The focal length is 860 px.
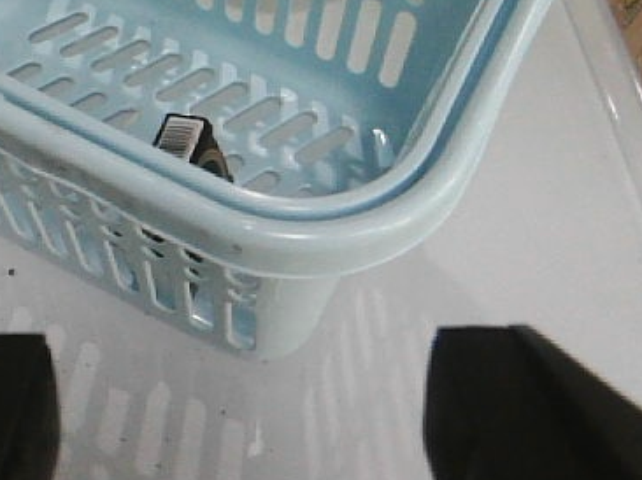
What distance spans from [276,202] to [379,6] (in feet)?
0.849

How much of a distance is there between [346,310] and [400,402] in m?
0.050

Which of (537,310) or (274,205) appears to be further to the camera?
(537,310)

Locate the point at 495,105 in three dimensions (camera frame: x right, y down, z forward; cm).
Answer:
(5.4, -4.2, 27.5)

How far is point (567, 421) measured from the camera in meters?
0.097

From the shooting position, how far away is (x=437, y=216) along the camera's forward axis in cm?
26.0

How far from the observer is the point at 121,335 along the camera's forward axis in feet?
1.359

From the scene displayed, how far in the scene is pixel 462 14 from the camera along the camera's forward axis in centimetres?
39.2

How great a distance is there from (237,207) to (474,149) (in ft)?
0.246

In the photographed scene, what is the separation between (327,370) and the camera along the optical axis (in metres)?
0.421

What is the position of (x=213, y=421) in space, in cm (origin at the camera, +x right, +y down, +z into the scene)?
(-5.0, 8.3, 40.2)

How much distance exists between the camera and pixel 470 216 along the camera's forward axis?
471 millimetres

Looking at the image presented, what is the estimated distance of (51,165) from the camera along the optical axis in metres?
0.252

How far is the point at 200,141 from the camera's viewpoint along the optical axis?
15.65 inches

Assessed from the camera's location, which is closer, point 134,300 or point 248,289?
point 248,289

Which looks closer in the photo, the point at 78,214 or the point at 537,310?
the point at 78,214

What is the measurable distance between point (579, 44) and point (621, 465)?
19.41 inches
